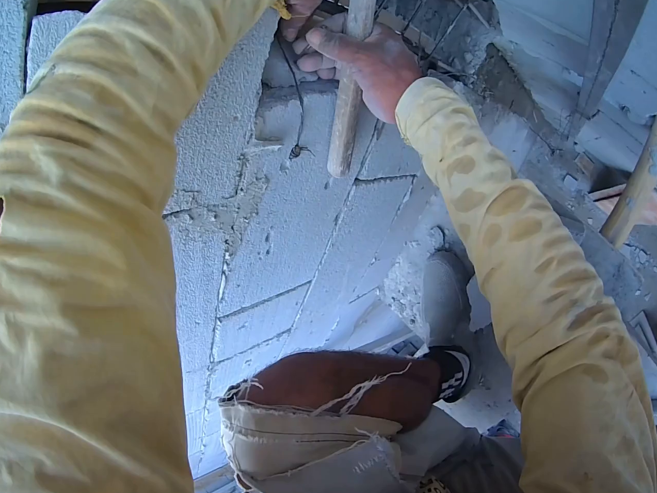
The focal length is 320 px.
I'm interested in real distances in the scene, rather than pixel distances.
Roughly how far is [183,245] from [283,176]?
0.446 feet

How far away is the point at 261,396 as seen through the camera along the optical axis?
222 mm

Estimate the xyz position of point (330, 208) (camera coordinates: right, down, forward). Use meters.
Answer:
(0.004, -0.056, 0.472)

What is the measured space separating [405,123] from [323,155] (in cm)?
13.9

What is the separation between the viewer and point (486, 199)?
21.5 centimetres

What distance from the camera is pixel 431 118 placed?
9.27 inches

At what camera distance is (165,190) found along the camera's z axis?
157 mm

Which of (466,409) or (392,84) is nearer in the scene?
(392,84)

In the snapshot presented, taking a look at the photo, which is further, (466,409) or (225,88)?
(466,409)

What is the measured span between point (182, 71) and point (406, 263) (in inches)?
21.47

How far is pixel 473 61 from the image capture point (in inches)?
19.88

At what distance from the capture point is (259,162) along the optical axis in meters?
0.314

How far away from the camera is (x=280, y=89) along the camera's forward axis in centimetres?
30.4

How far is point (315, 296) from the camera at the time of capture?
0.653 meters

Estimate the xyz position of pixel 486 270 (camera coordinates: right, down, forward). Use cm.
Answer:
(12.5, 2.0, 22.7)

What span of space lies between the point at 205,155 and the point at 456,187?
0.218 m

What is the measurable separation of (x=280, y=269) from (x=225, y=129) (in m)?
0.269

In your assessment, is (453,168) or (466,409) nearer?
(453,168)

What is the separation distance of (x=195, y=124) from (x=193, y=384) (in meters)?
0.505

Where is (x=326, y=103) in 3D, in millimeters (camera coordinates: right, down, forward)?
(1, -156, 324)

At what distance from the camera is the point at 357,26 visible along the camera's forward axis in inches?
9.26
